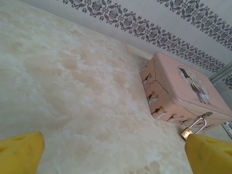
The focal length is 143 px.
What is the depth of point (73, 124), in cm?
24.3
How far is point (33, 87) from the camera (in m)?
0.249
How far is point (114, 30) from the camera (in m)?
0.514
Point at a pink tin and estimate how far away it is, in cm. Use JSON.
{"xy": [181, 90], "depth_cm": 33.2}
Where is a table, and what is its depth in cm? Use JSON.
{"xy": [72, 90], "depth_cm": 28.6}
